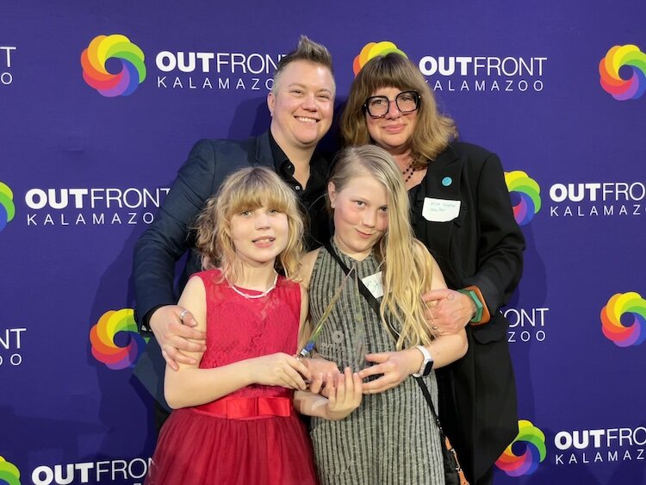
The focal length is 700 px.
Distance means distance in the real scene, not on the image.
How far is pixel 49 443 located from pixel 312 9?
2.14 m

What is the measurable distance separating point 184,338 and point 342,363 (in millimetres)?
490

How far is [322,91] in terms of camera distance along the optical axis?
2545 mm

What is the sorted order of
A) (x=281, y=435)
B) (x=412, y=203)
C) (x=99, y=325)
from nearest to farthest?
(x=281, y=435)
(x=412, y=203)
(x=99, y=325)

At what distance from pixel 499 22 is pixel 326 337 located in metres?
1.76

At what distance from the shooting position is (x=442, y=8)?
3076mm

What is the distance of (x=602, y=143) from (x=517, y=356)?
3.48 feet

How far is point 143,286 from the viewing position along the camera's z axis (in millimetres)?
2283

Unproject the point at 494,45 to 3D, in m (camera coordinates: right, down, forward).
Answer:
(0.77, -0.89, 3.13)

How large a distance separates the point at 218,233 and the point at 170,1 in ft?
3.96

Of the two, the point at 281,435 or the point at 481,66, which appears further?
the point at 481,66

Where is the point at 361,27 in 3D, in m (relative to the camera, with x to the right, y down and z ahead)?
(0.17, -0.94, 3.04)

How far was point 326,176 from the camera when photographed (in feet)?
8.82

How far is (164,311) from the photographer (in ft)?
7.05

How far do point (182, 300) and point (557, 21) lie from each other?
7.07ft

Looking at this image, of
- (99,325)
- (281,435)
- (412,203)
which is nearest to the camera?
(281,435)

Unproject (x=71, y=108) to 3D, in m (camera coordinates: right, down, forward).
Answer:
(-1.02, -0.55, 2.84)

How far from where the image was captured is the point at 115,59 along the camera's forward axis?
286 cm

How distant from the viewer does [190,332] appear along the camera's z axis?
2.06m

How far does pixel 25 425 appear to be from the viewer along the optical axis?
113 inches

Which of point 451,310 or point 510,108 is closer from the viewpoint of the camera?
point 451,310

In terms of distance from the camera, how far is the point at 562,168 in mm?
3207
